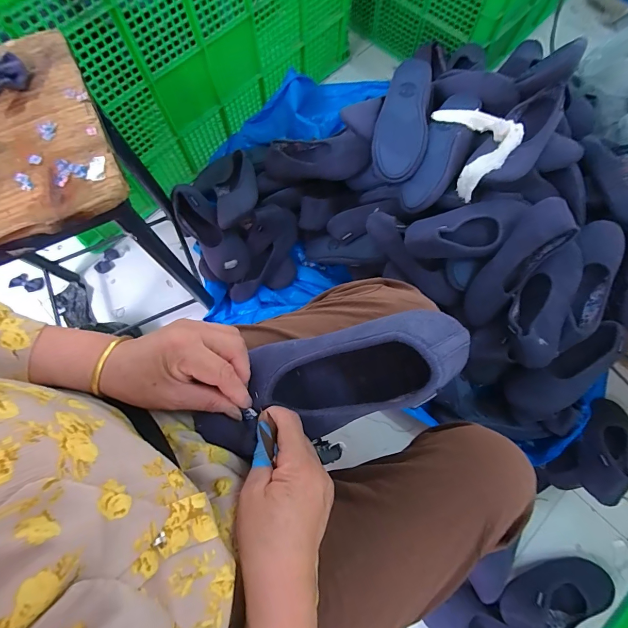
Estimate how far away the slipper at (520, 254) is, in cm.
64.5
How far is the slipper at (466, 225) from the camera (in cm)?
64.5
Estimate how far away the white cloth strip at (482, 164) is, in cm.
65.2
